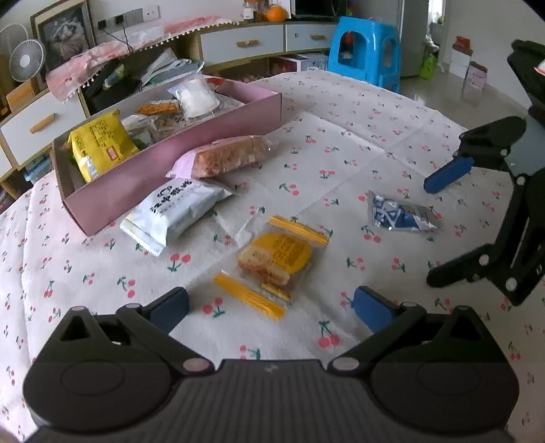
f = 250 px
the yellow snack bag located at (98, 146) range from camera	171 millimetres
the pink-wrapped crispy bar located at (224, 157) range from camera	198 millimetres
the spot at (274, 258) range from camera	154 millimetres
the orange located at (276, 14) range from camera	910 millimetres
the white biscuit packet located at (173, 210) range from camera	174 millimetres
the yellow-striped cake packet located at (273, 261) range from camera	153 millimetres
